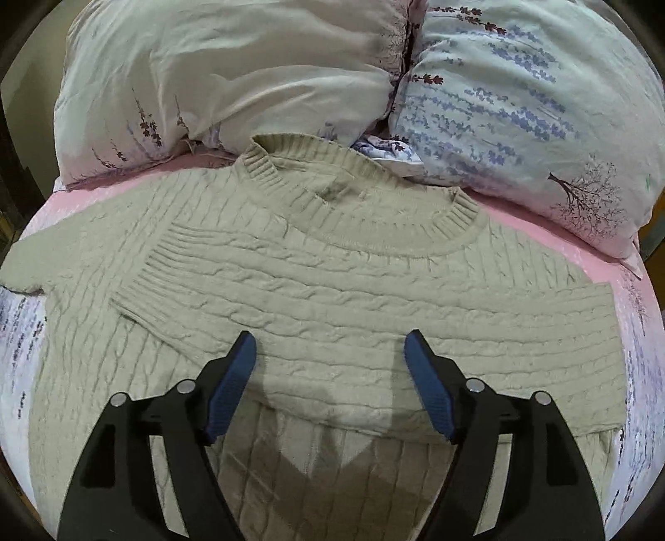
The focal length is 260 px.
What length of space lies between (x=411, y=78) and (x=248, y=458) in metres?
0.300

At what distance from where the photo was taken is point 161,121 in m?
0.176

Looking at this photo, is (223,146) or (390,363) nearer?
(390,363)

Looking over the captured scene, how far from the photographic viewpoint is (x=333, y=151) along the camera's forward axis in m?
0.195

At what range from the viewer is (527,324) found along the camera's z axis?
0.445ft

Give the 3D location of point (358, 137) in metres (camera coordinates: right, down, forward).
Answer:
(0.025, -0.122, 0.208)

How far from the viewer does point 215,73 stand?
0.143m

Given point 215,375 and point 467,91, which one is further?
point 467,91

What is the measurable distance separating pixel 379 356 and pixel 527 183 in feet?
0.655

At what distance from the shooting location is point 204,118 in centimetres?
17.6

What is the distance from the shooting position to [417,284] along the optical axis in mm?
153

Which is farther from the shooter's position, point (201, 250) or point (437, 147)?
point (437, 147)

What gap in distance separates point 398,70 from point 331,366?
25.4cm

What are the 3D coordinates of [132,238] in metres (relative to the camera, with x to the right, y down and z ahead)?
(-0.164, -0.028, 0.164)

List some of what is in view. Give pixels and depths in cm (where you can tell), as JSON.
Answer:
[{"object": "ribbed collar", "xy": [374, 217], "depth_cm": 18.3}, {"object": "pink sheet", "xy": [581, 250]}, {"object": "beige cable-knit sweater", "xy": [332, 266]}]

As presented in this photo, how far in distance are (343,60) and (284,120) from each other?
7.4cm

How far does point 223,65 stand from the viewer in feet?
0.458

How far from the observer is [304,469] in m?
0.092
